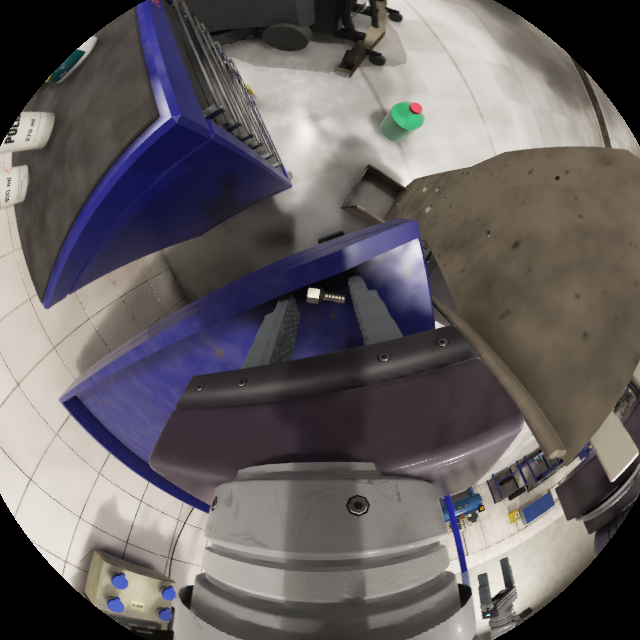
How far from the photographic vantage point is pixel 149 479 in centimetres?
44.6

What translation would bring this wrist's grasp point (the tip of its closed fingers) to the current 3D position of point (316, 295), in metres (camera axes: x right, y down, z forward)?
(-0.005, 0.000, -0.015)

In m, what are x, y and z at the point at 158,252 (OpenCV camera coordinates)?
(-0.905, -0.378, 0.958)

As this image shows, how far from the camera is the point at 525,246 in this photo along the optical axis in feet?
0.671

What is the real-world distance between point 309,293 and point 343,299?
0.028 meters

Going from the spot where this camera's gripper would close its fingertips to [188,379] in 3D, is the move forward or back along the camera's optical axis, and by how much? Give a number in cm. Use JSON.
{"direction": "forward", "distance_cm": 5.5}

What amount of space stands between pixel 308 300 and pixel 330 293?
0.018 m

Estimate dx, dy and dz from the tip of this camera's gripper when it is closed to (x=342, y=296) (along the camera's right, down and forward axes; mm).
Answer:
(15, 1, -11)

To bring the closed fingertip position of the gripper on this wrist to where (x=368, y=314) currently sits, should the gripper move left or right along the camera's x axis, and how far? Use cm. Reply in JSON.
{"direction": "right", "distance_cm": 2.3}

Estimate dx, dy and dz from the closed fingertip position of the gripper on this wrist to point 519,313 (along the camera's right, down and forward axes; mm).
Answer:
(248, 11, 11)

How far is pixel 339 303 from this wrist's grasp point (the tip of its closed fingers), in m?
0.015

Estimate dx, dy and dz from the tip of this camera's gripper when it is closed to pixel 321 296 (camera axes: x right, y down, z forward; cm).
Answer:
(-0.2, 0.1, -1.4)

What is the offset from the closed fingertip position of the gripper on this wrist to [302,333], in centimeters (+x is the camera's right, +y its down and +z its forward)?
(-1.9, 3.2, 1.8)

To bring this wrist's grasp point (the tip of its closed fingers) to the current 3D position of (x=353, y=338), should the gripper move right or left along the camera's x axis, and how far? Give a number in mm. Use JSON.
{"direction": "right", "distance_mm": 29}

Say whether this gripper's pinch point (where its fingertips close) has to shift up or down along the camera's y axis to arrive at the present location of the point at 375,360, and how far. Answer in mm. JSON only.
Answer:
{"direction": "down", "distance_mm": 32}

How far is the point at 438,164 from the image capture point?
760 millimetres

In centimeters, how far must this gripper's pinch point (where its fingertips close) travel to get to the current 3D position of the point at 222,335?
10.9

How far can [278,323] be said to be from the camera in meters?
0.134

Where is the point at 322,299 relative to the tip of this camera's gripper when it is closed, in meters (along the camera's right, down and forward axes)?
(-0.001, 0.003, -0.011)
